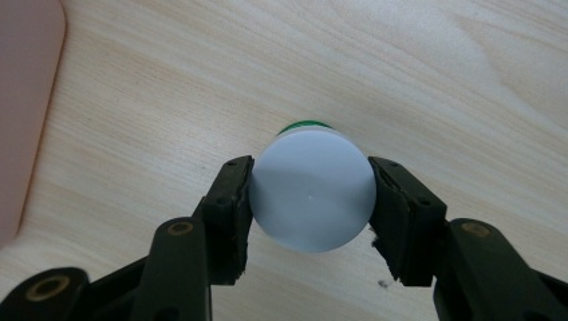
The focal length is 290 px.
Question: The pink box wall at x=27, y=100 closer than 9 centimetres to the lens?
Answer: no

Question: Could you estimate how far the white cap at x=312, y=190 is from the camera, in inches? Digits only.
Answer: 3.5

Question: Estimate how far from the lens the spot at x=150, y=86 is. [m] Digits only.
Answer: 0.140

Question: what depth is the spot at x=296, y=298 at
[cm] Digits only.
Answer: 15.8

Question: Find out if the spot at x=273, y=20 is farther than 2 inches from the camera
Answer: yes

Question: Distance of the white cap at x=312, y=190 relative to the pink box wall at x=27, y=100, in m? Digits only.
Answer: 0.134

